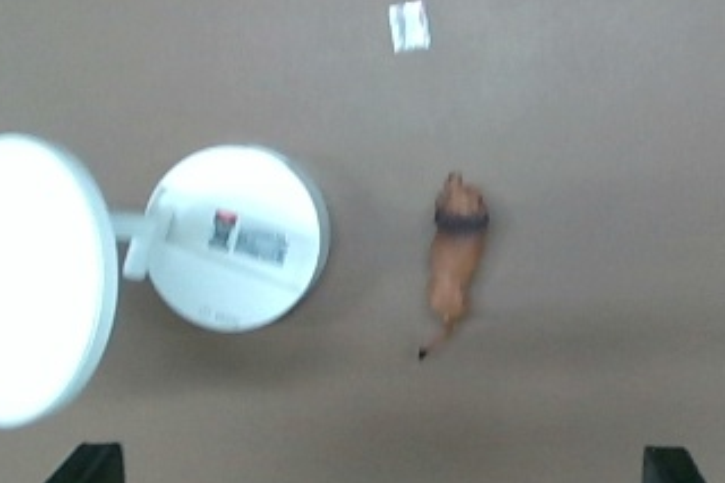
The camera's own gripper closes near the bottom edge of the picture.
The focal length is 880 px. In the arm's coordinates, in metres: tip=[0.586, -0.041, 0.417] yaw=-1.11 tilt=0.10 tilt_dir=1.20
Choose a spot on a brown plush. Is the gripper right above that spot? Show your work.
Brown plush: at (463, 216)
Where the gripper would land: (467, 221)
Gap right in the image ~ -0.003 m
Gap up in the image ~ 0.004 m
Image right, in the arm's axes = (cos(yaw), sin(yaw)) = (cos(-1.11), sin(-1.11)) = (0.445, -0.896)
Image up, in the arm's axes = (-sin(yaw), cos(yaw)) = (0.896, 0.445)
Move = gap right * image right + gap up * image up = -0.003 * (0.445, -0.896) + 0.004 * (0.896, 0.445) = (0.002, 0.004) m
Goal = tip + move = (0.586, -0.041) + (0.002, 0.004) = (0.588, -0.037) m
Distance to move = sqrt(0.002**2 + 0.004**2) = 0.004 m
Lined up (within 0.02 m)? 0.004 < 0.02, so yes
